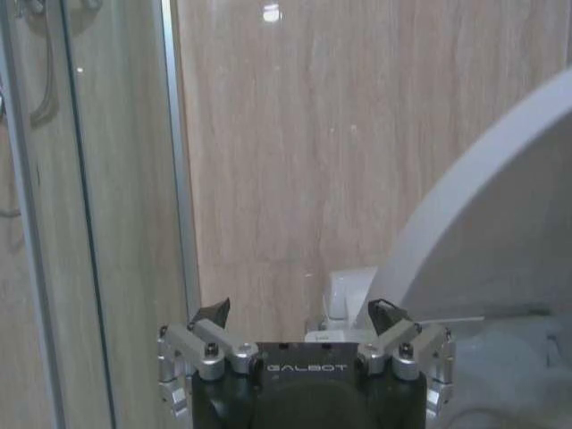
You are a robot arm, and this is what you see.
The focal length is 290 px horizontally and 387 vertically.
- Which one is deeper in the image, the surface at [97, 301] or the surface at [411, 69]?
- the surface at [411, 69]
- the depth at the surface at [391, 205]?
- 0.828m
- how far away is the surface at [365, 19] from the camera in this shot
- 0.771m
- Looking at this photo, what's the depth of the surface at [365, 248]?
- 0.844m
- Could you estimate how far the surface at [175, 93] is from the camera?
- 0.775m
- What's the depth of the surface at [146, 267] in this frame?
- 0.653m
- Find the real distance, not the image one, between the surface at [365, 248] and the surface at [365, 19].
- 0.468m
